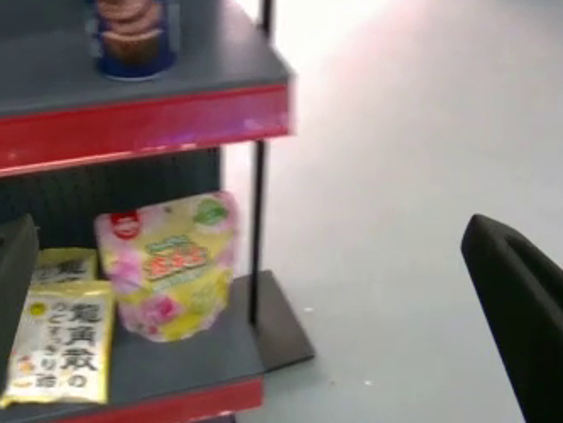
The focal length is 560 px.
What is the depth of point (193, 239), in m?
0.695
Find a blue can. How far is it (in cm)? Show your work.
Position in the image: (132, 22)
Edge pixels: (88, 14), (178, 14)
Apparent size = 178 - 88 = 90 px
Physical size: about 6.6 cm
Distance from the camera = focal length * physical size / apparent size = 560 * 6.6 / 90 = 41.1 cm
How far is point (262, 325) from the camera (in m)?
1.455
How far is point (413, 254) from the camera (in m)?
1.744
